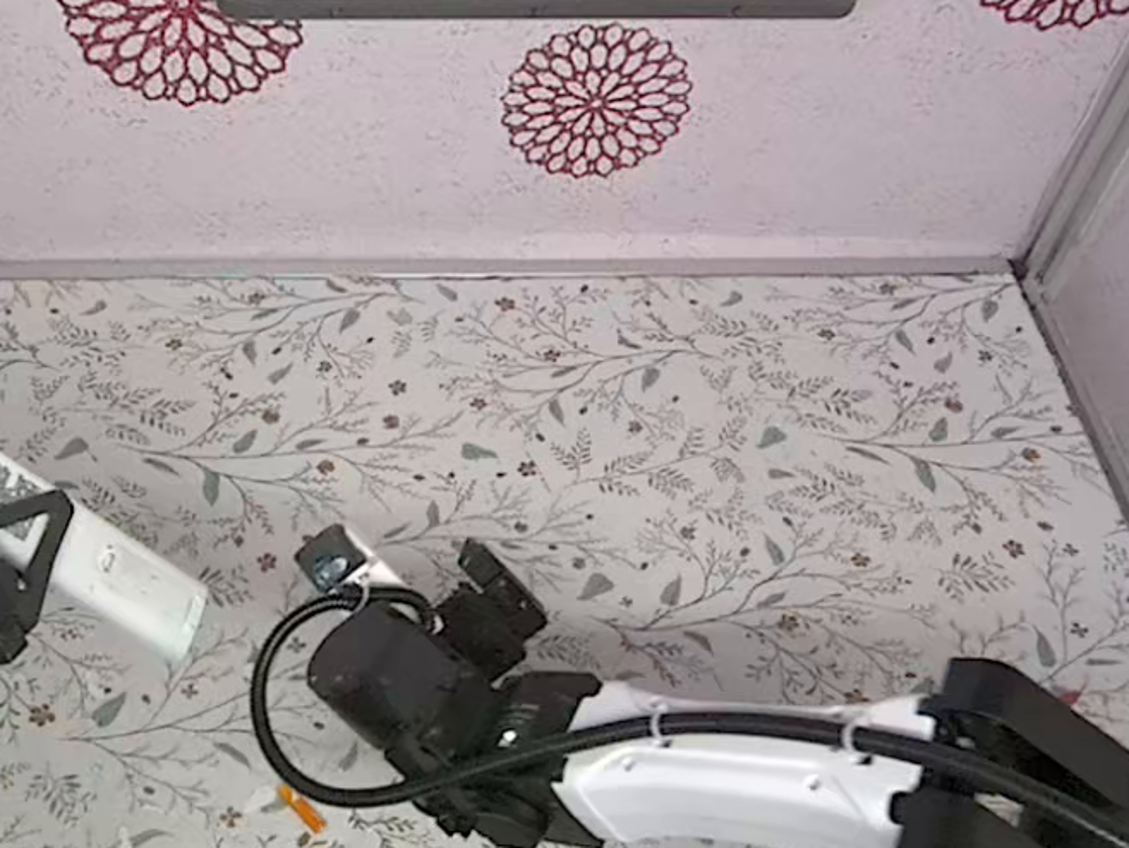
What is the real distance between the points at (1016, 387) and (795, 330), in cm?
19.7
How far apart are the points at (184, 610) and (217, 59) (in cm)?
55.9
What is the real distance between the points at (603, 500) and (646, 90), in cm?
36.9
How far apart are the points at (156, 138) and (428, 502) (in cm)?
41.6
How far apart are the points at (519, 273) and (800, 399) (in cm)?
29.3
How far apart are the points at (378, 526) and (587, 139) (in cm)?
41.4
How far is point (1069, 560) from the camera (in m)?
1.03
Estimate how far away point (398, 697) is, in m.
0.66
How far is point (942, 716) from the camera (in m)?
0.50
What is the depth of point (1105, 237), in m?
1.20
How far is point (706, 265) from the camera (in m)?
1.28
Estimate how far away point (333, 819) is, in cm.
89.7
